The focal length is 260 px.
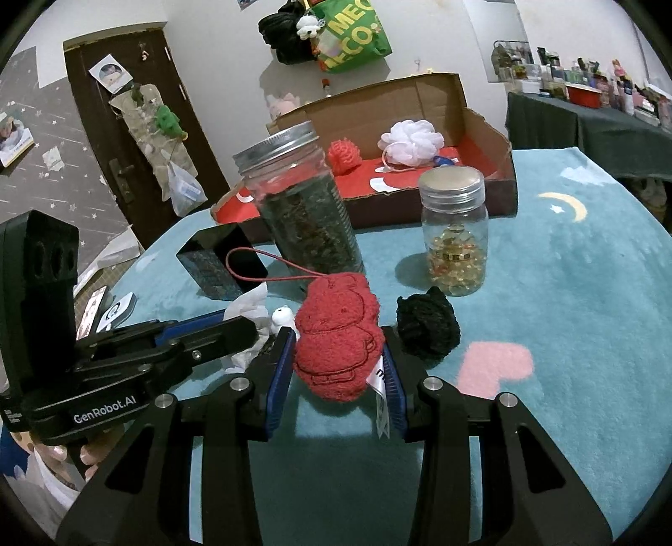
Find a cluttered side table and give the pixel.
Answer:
(588, 118)

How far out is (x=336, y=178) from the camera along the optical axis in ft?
1.36

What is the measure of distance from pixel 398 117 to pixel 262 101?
3.954 ft

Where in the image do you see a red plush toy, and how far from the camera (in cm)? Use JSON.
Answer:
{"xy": [338, 340], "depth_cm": 9.8}

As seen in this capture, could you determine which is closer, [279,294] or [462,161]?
[279,294]

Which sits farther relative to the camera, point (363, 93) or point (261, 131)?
point (261, 131)

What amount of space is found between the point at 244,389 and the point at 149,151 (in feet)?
5.00

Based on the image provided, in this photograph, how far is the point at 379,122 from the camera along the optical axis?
0.40 metres

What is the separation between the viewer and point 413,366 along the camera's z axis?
0.09 m

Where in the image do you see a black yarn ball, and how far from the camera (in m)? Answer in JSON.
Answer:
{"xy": [429, 326], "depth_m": 0.115}

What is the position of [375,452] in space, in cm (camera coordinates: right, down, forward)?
(2.0, 8.7, 9.9)

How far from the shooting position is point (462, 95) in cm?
30.3

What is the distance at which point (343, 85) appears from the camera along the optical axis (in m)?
1.06

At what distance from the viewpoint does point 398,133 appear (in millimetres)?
336

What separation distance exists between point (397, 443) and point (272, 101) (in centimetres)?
154.8

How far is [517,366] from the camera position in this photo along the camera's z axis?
10.4cm

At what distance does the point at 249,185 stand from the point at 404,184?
0.22 meters

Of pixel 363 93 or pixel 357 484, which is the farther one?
pixel 363 93

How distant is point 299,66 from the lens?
3.394 ft

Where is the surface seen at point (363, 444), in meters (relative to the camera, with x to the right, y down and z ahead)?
(0.014, 0.086, 0.104)
